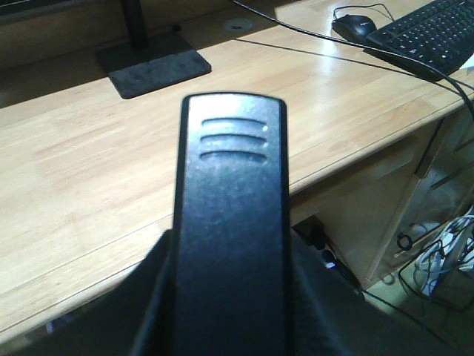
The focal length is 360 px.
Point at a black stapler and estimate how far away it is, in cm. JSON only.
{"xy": [231, 186], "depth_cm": 9.9}
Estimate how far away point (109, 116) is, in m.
0.587
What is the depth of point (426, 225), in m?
1.022
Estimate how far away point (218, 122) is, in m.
0.105
